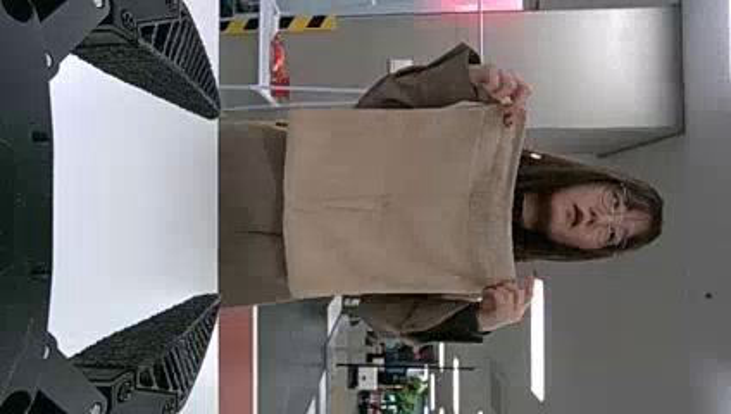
> Estimate the distance that separates the surface at [550, 87] and the surface at [638, 35].
[A] 27 centimeters [B] 115 centimeters [C] 56 centimeters
C
> Based on this photo, what's the distance between the surface at [661, 180] and the surface at [337, 144]?
[A] 232 centimeters [B] 102 centimeters [C] 349 centimeters [D] 154 centimeters
A
> Determine the distance from the surface at [573, 311] to the surface at [709, 112].
[A] 416 centimeters [B] 42 centimeters [C] 90 centimeters [D] 193 centimeters
D
> What's the difference between how far the surface at [709, 112] is and how far the surface at [480, 131] is from the camera?
[A] 55 centimeters [B] 120 centimeters [C] 81 centimeters
B
> Between the surface at [550, 87] and the surface at [573, 311], which is further from where the shot was taken?
[A] the surface at [550, 87] [B] the surface at [573, 311]
B
